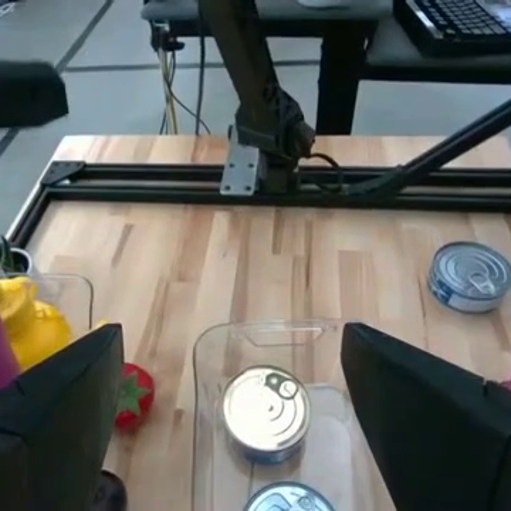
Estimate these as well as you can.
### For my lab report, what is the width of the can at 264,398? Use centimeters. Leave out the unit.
8.2

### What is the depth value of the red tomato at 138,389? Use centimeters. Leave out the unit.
45.1

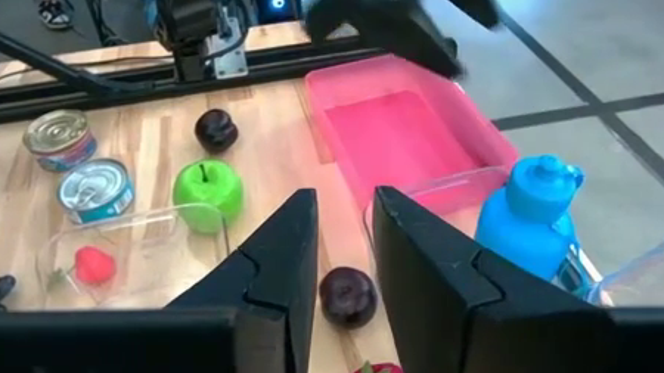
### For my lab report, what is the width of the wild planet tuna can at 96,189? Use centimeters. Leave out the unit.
7.9

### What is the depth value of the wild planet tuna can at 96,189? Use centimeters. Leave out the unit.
57.4

